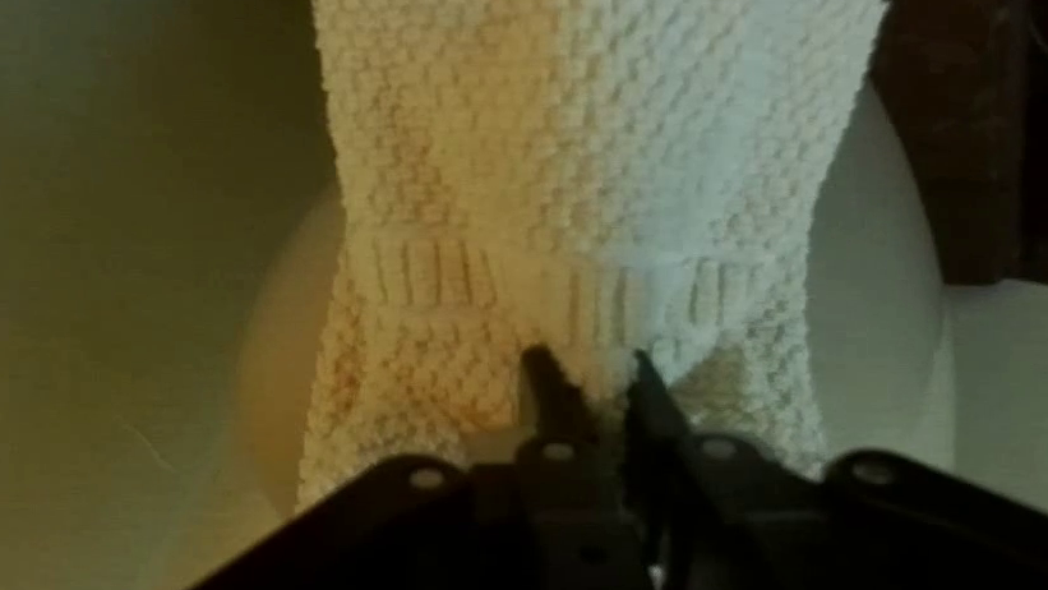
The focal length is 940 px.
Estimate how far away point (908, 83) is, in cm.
35.6
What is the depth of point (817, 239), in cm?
25.8
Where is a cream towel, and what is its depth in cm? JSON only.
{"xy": [596, 26], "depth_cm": 14.3}
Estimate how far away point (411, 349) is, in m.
0.169
